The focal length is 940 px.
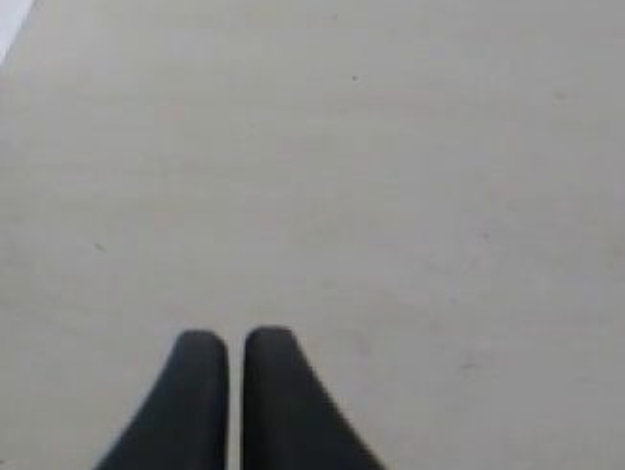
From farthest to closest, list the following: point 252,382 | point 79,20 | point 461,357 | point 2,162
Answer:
1. point 79,20
2. point 2,162
3. point 461,357
4. point 252,382

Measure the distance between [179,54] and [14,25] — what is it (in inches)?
3.73

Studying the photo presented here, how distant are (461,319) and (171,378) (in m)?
0.272

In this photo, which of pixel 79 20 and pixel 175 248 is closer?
pixel 175 248

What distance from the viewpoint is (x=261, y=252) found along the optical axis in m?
0.387

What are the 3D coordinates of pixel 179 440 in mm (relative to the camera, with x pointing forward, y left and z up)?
(90, 13, -19)

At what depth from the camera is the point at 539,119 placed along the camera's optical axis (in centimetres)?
46.3

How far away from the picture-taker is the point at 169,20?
0.534 metres

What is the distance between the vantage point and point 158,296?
1.204ft

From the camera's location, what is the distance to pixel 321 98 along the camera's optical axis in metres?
0.475

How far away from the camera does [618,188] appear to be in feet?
1.392

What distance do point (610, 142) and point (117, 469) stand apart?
1.318 feet

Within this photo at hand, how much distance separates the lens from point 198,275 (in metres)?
0.377

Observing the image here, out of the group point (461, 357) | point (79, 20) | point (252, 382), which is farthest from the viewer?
point (79, 20)

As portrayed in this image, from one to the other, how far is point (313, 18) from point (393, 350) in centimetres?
25.3

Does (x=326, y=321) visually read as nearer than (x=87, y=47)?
Yes

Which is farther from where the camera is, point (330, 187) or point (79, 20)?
point (79, 20)

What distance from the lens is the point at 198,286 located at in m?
0.372

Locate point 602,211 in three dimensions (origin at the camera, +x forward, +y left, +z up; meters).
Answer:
(0.412, -0.122, 0.010)

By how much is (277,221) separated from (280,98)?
3.75 inches

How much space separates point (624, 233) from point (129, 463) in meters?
0.348

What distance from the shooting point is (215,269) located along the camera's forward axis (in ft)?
1.246

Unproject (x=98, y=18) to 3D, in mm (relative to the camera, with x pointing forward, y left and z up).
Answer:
(535, 124, 126)
